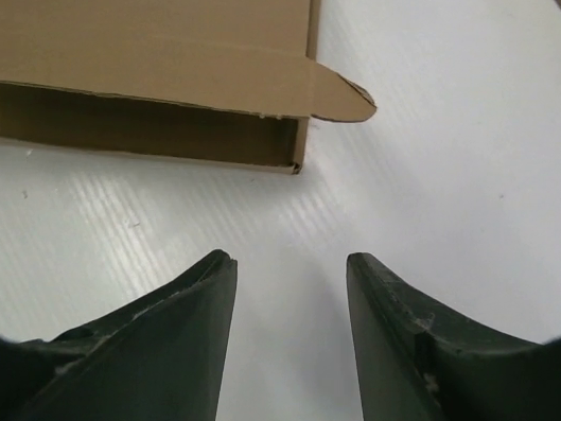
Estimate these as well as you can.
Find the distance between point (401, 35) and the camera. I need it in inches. That's 9.5 inches.
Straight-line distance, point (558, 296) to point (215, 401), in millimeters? roughly 212 millimeters
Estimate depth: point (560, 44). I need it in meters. About 0.243 meters.
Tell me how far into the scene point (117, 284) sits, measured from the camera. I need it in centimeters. Roughly 22.8 centimeters from the viewpoint.
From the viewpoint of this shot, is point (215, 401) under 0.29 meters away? yes
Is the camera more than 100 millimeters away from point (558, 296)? yes
